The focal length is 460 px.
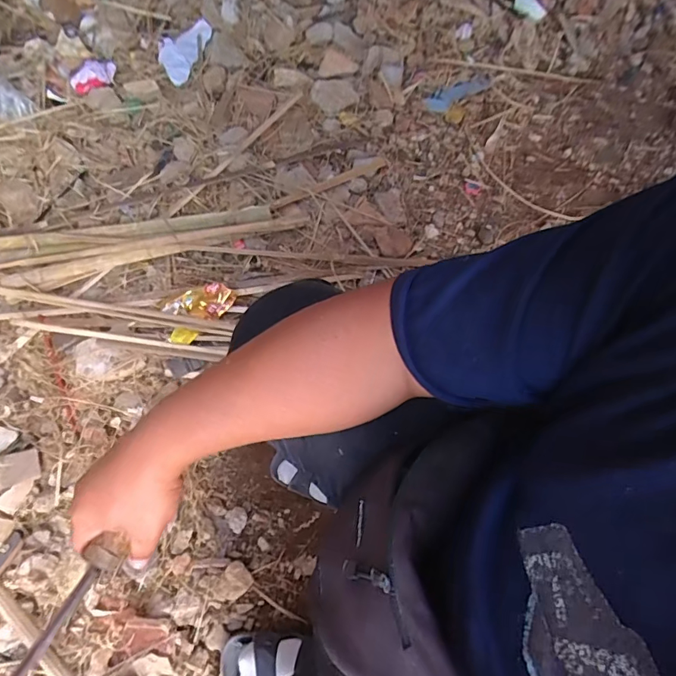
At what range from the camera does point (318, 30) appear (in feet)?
3.706

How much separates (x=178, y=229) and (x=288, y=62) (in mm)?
531

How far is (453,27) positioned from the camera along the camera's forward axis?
118.2 cm

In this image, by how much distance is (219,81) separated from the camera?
106.2 cm

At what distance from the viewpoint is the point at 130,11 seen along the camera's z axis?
1.149 m

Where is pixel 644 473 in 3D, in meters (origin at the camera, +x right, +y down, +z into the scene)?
(0.136, 0.060, 0.205)

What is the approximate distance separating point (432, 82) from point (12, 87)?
94.6 centimetres

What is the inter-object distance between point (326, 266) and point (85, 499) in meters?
0.621

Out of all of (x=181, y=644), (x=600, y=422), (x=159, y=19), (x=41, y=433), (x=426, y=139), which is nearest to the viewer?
(x=600, y=422)

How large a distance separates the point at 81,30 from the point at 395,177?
0.877 meters

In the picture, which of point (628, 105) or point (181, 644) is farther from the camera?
point (628, 105)

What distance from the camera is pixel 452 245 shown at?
937 mm

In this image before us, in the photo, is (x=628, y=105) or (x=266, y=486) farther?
(x=628, y=105)

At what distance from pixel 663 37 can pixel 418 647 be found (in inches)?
59.95

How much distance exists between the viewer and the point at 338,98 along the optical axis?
101.8 centimetres

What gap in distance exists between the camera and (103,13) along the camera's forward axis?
113.5 cm

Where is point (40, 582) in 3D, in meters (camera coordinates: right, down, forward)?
(-0.441, 0.362, 0.687)

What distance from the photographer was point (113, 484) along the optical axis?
14.35 inches

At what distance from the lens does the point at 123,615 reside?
26.75 inches

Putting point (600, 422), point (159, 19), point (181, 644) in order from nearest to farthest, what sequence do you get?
point (600, 422), point (181, 644), point (159, 19)

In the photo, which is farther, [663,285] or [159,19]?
[159,19]

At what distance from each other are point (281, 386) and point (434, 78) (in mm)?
1049

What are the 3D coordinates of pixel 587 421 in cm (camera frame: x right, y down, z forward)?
(12.9, 4.3, 23.9)
